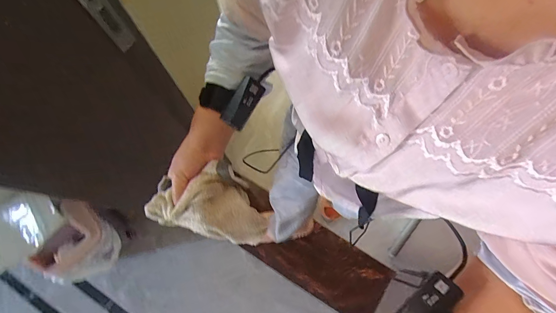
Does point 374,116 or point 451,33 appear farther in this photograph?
point 374,116

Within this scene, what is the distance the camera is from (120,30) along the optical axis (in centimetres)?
43.9

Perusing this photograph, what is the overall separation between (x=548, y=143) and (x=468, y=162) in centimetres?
4.3

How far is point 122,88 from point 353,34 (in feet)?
1.73

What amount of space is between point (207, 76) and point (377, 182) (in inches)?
10.68

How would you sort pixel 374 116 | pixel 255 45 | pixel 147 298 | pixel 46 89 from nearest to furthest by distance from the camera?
pixel 374 116, pixel 255 45, pixel 46 89, pixel 147 298

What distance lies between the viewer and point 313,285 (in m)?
1.21

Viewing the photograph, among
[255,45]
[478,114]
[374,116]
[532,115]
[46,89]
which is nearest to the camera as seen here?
[532,115]

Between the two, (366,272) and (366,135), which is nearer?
(366,135)

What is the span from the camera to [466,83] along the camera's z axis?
0.616 feet

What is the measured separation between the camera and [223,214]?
1.323 feet

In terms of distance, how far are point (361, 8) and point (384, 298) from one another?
4.063ft

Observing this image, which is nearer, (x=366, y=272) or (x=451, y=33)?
(x=451, y=33)

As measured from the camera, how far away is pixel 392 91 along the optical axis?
225 mm

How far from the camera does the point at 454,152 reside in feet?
0.68

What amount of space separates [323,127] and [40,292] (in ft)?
4.83

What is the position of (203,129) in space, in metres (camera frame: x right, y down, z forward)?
(-0.106, -0.038, 0.421)

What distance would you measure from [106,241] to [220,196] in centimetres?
82.0

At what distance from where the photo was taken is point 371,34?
0.657 ft

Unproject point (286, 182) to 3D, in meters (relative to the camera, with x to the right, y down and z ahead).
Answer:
(0.021, 0.067, 0.778)

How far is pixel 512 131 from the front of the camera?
176 millimetres

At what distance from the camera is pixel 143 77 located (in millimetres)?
575

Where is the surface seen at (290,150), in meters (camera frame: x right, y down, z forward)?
(0.029, -0.013, 0.667)
